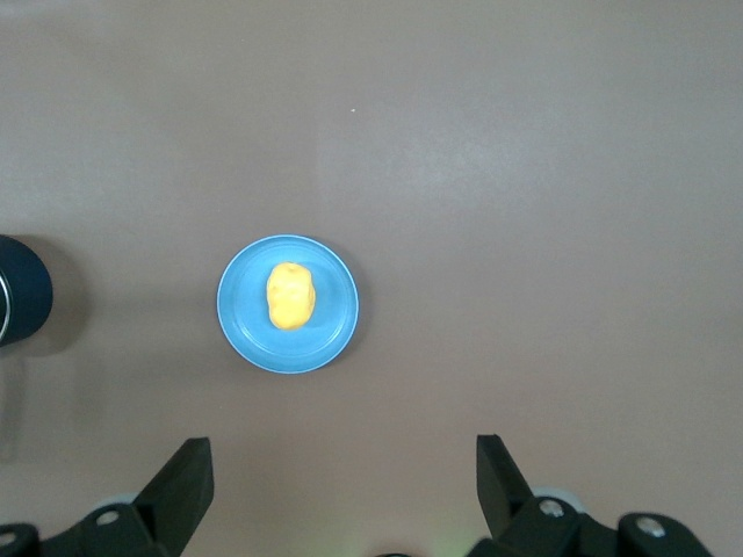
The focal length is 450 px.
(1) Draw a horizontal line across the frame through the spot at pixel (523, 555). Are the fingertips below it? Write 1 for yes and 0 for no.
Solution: 0
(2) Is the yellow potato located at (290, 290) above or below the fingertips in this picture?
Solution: above
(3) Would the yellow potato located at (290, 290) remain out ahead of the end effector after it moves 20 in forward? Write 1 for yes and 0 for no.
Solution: 0
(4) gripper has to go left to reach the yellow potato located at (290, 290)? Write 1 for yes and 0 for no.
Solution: 1
